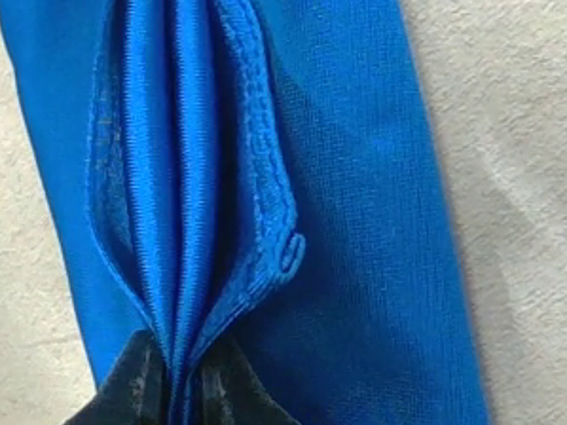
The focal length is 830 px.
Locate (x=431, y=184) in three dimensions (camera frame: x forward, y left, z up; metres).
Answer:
(0.130, -0.022, 0.004)

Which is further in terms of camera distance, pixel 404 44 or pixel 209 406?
pixel 404 44

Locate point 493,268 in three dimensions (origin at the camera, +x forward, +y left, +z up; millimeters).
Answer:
(128, -31, -9)

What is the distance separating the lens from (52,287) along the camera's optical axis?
0.610 ft

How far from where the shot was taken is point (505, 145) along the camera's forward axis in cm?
12.6

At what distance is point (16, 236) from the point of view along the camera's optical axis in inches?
7.55

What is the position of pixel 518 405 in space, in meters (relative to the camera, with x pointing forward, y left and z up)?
(0.128, -0.035, -0.029)

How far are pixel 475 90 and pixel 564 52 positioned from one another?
1.3cm

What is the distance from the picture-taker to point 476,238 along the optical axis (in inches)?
5.09

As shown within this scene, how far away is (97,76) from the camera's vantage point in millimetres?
150

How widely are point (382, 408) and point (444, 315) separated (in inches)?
0.75

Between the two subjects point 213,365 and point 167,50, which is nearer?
point 213,365

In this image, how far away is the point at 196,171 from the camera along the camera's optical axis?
0.440 feet

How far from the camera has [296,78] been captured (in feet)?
0.45

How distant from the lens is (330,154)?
0.447ft

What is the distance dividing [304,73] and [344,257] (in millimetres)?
31

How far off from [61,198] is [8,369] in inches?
2.10

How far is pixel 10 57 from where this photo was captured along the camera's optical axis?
0.583 feet

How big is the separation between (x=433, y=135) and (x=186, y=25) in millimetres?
45

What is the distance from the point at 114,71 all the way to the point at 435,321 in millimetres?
71
